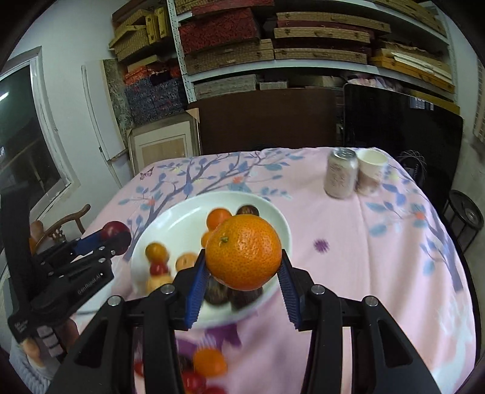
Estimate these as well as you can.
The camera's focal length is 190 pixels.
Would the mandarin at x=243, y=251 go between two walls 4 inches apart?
Yes.

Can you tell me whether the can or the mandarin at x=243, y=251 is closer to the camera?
The mandarin.

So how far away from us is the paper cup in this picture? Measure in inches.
Approx. 11.4 inches.

